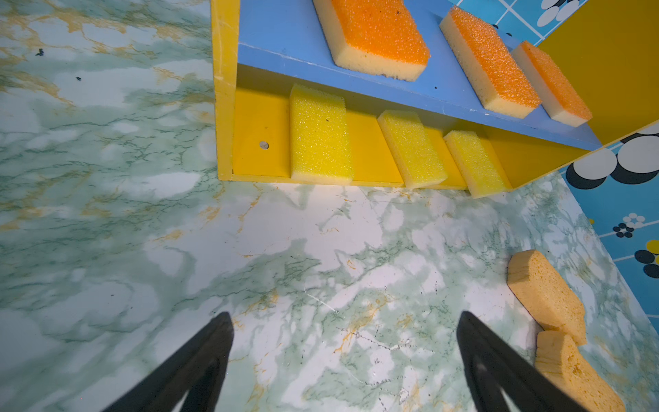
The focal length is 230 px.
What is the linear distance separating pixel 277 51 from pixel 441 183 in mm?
307

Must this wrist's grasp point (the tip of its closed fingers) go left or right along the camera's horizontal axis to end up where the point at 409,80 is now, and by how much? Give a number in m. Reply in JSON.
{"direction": "right", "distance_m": 0.053}

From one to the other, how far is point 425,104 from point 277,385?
0.800 ft

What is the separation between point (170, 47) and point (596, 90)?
59.7cm

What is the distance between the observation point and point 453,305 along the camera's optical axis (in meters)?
0.289

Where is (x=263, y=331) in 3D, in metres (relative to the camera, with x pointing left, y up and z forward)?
(0.065, -0.109, 0.195)

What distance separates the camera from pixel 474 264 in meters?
0.334

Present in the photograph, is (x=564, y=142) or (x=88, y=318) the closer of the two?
(x=88, y=318)

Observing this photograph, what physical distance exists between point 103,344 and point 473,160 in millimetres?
471

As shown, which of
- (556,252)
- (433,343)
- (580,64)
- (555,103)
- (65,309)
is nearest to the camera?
(65,309)

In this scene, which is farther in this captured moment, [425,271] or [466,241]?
[466,241]

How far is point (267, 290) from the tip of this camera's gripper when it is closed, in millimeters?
135

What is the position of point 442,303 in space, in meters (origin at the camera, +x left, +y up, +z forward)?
(-0.126, -0.127, 0.284)

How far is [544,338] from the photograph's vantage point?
1.045ft

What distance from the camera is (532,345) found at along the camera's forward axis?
31.7cm

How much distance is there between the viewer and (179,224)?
20.0 cm

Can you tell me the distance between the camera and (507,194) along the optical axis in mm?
454

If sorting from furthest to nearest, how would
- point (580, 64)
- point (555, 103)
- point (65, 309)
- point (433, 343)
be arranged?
point (580, 64) → point (555, 103) → point (433, 343) → point (65, 309)

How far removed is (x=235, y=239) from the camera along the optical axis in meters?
0.214

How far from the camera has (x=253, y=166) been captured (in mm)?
240

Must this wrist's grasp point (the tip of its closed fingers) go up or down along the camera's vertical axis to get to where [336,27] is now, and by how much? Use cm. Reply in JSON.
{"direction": "up", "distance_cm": 14.9}

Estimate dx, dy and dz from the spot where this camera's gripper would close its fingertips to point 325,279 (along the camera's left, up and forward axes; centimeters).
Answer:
(1.5, -3.1, 13.9)

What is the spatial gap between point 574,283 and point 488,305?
0.255 meters

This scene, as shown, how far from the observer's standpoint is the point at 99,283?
16.5cm

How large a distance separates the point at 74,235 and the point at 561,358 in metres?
0.512

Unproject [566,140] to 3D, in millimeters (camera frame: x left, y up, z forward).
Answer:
(-297, 65, 303)
